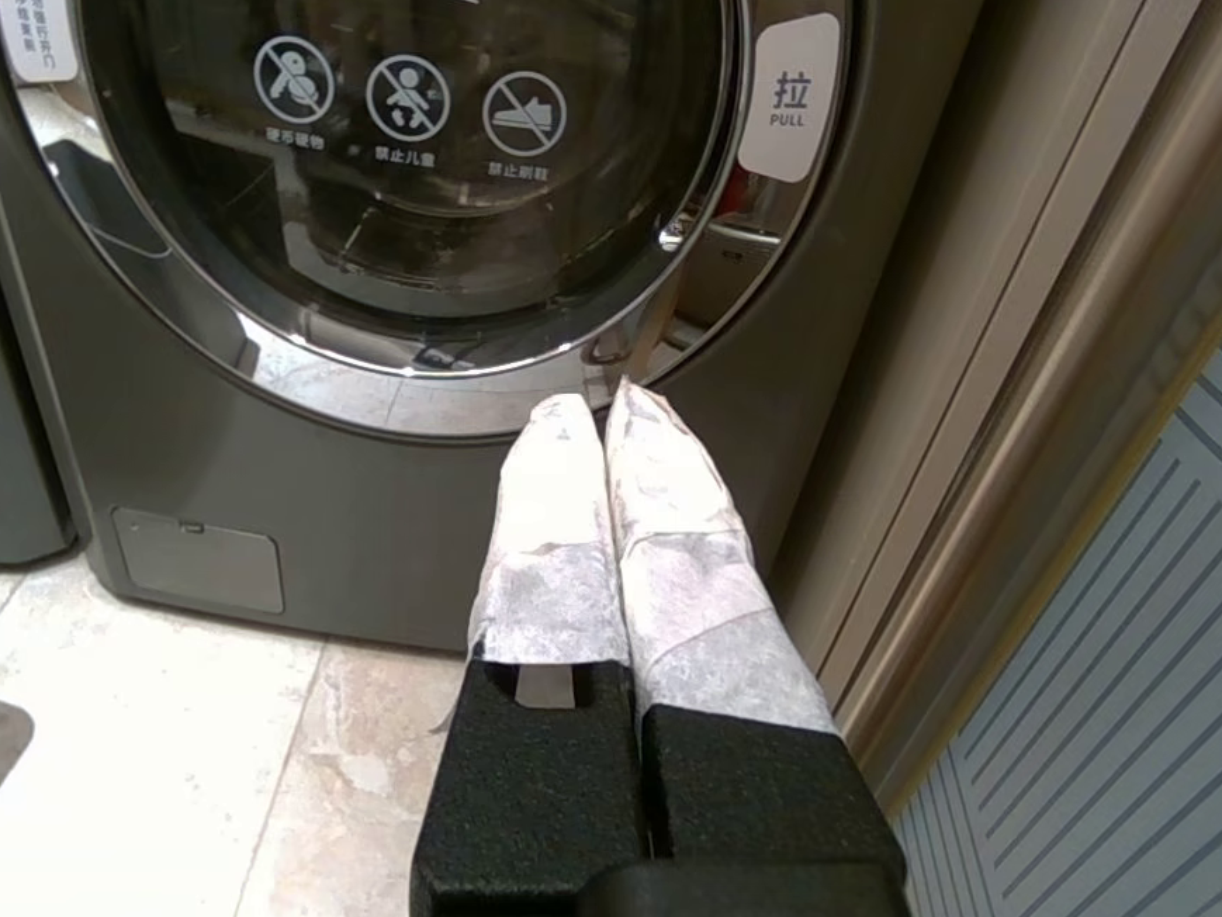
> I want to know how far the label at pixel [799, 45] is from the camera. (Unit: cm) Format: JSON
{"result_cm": 54.9}
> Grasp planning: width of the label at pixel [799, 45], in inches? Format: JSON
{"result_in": 2.1}
